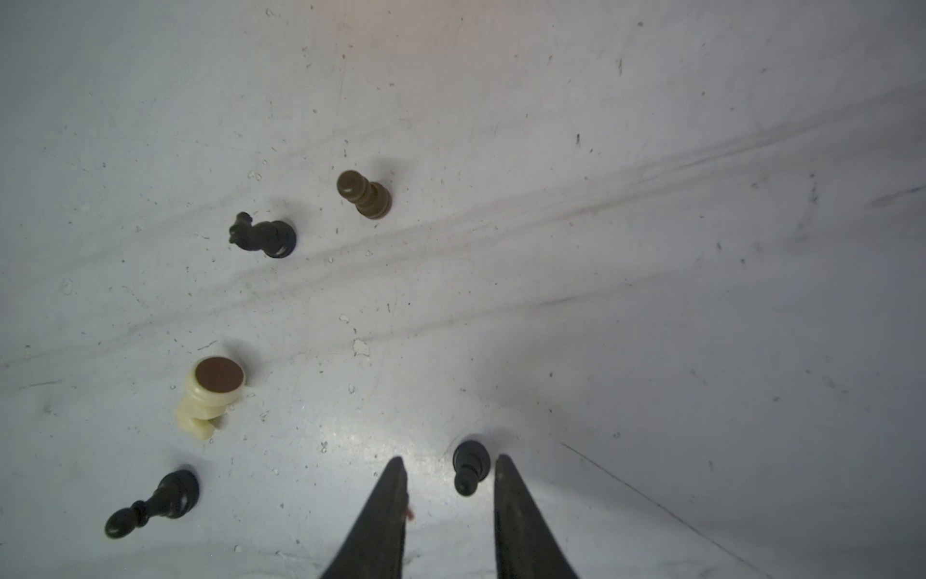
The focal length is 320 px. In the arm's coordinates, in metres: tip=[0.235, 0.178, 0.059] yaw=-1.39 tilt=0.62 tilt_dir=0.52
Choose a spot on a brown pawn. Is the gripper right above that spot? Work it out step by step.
Brown pawn: pixel (364, 194)
Spot straight below the gripper: (476, 429)
Offset right in the picture ~ -0.042 m
Offset up in the picture ~ 0.091 m
Picture right, in the arm's axes = (cos(yaw), sin(yaw)) = (cos(-1.39), sin(-1.39)) = (0.180, -0.984)
Picture up, in the arm's axes = (-sin(yaw), cos(yaw)) = (0.984, 0.180)
Move = offset right * picture right + offset up * picture up = -0.042 * (0.180, -0.984) + 0.091 * (0.984, 0.180) = (0.082, 0.058) m
Target = tip + move = (0.235, 0.178) + (0.082, 0.058) = (0.317, 0.236) m
Distance to move = sqrt(0.082**2 + 0.058**2) = 0.100 m
Lined up (within 0.02 m)? 0.100 >= 0.02, so no
